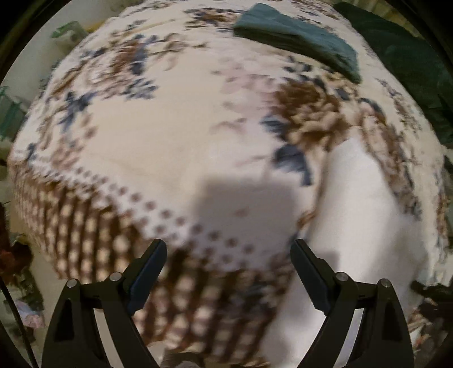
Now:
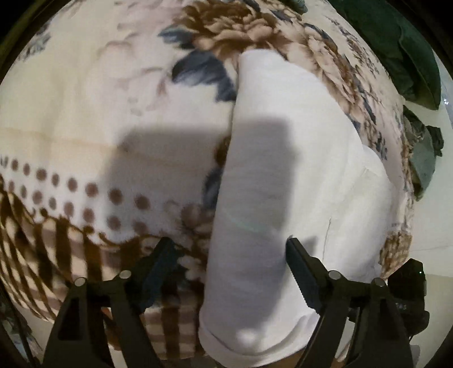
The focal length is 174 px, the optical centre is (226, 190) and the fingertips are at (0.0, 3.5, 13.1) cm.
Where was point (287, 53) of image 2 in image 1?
[349, 138]
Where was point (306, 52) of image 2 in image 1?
[361, 134]
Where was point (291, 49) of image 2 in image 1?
[351, 133]
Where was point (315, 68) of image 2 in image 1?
[367, 149]
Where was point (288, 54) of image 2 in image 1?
[349, 139]
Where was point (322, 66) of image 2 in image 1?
[372, 145]
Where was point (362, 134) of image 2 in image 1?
[399, 202]
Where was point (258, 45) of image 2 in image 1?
[329, 135]
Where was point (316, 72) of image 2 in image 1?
[368, 154]
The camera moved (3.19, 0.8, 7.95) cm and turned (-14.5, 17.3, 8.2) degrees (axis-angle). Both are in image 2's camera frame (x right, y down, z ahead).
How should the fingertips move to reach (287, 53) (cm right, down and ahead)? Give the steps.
In image 1: (349, 138)
Lens distortion: too large to triangulate
Estimated depth ≈ 15.5 cm
Right of the camera ≈ 7.6 cm
Down from the camera ≈ -17.1 cm
Offset = (right, down, depth) - fingertips = (7.6, -17.1, 15.5) - (0.0, 3.5, 13.1) = (7.6, -20.6, 2.4) cm
Between the fingers? no
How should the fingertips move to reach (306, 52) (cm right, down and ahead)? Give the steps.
In image 1: (361, 134)
Lens distortion: too large to triangulate
Estimated depth ≈ 16.7 cm
Right of the camera ≈ 11.2 cm
Down from the camera ≈ -19.5 cm
Offset = (right, down, depth) - fingertips = (11.2, -19.5, 16.7) - (0.0, 3.5, 13.1) = (11.2, -23.0, 3.6) cm
Between the fingers? no
